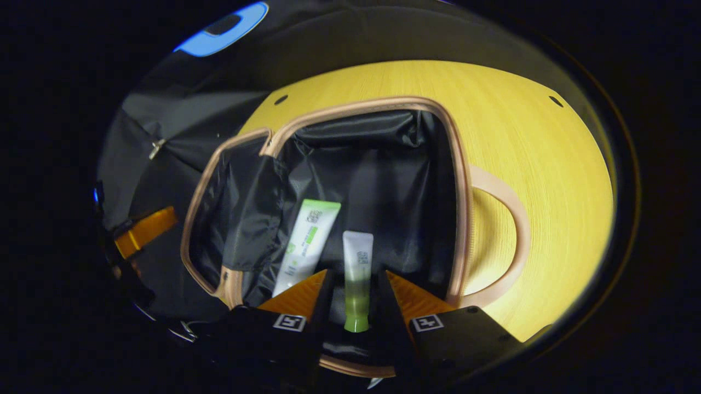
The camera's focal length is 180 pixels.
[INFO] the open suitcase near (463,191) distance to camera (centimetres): 11
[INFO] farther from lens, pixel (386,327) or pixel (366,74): pixel (366,74)
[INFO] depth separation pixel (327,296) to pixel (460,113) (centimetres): 12
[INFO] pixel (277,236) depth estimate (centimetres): 23
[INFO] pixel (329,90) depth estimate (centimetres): 37
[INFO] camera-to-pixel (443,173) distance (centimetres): 15
